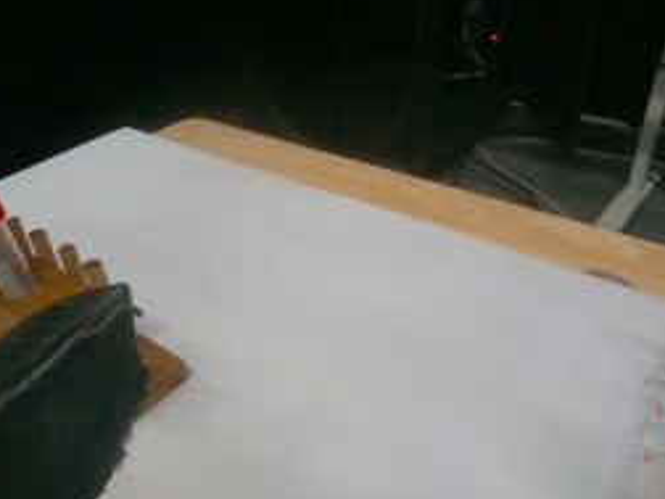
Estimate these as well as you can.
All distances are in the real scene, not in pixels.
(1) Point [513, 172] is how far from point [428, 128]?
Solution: 1.2 feet.
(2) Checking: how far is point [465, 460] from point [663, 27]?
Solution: 6.7 feet.
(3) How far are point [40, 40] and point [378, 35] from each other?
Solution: 2.6 feet.
